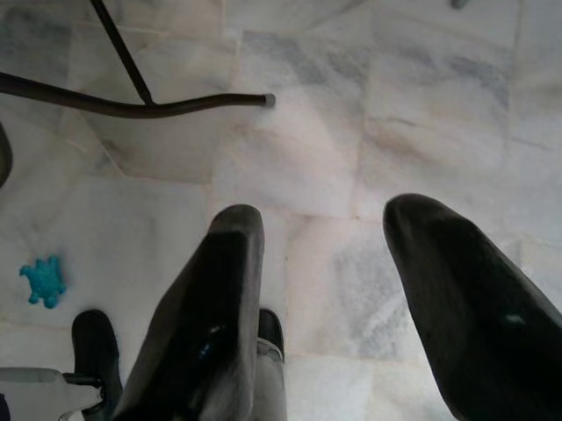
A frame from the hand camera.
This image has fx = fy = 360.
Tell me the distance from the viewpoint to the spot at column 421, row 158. about 69.7 centimeters
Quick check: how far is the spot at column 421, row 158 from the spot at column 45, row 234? about 72.9 centimeters
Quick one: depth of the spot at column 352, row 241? about 66.9 centimeters
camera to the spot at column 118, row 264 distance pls about 65.4 centimeters
